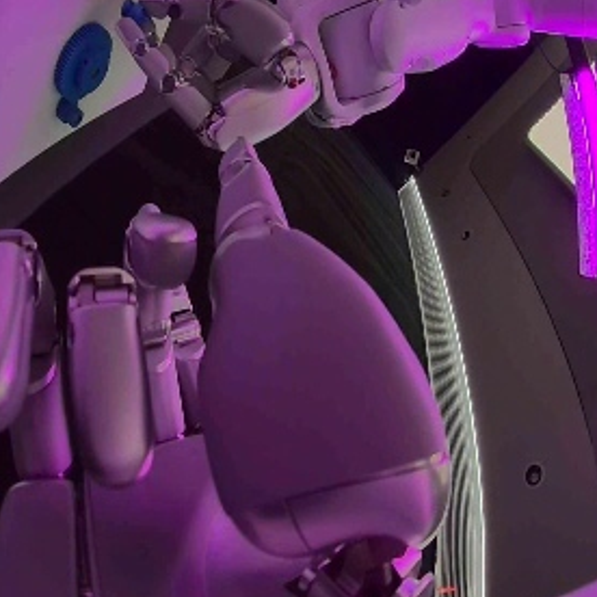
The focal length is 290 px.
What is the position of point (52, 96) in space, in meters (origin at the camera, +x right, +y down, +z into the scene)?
(-0.200, -0.135, 0.159)

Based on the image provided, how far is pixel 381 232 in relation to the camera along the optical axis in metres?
2.116

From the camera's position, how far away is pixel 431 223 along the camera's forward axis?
248.7 cm

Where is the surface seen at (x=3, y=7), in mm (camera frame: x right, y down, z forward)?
(-156, -130, 68)

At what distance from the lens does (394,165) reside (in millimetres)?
2910

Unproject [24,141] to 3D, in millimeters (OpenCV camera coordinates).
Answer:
(-225, -103, 155)

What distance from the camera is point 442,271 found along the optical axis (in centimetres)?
220.2

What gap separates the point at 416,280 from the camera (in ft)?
7.759

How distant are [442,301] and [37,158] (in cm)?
233.1

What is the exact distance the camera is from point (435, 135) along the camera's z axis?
8.913 ft

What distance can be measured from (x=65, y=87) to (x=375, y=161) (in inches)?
118.38

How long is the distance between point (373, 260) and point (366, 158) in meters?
1.177

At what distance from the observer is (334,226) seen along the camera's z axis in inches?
61.89

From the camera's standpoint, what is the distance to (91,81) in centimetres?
17.4

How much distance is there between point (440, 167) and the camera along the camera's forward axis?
267.1cm
